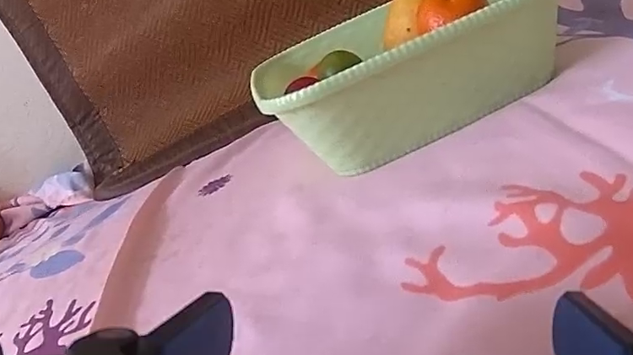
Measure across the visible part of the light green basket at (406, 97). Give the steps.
Physical size ≈ 14.9 cm
Opposite edges: (289, 127), (556, 4)
Size in the image = √((556 - 289)² + (127 - 4)²) = 294 px
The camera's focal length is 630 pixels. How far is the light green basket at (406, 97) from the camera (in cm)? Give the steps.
Distance = focal length × physical size / size in the image = 630 × 14.9 / 294 = 31.9 cm
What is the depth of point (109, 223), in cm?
44.0
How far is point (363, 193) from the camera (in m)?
0.298
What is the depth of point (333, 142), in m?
0.309
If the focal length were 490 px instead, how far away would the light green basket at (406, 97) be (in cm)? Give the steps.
Distance = focal length × physical size / size in the image = 490 × 14.9 / 294 = 24.8 cm
